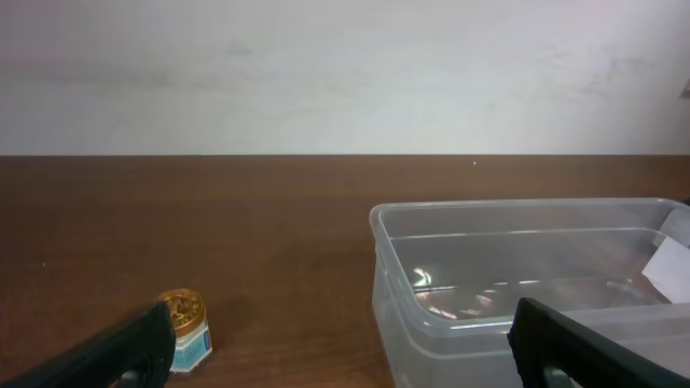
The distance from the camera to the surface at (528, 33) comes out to 60.4 centimeters.
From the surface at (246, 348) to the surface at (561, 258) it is 31.5 centimeters.
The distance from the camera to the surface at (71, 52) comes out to 49.0 centimeters.
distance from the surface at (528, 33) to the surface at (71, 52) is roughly 72.0 centimeters
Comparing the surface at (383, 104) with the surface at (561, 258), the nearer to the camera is the surface at (561, 258).
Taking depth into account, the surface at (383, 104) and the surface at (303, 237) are 31.0 centimeters apart.
